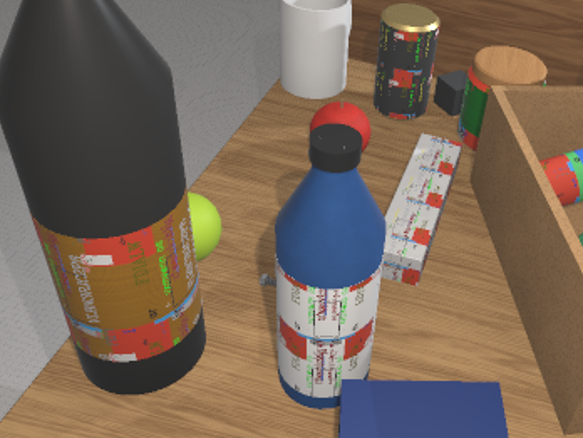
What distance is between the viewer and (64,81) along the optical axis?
350mm

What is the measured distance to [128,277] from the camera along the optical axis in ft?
1.419

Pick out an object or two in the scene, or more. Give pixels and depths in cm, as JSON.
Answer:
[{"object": "block", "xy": [421, 435], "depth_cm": 43.1}, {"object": "mug", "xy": [314, 39], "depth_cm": 75.1}]

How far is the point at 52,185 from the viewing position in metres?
0.384

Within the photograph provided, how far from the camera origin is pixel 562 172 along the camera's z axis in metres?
0.601

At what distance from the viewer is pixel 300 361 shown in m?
0.465

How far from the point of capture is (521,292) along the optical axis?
0.544 m

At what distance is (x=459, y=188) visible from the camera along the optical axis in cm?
67.9

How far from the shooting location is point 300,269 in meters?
0.404
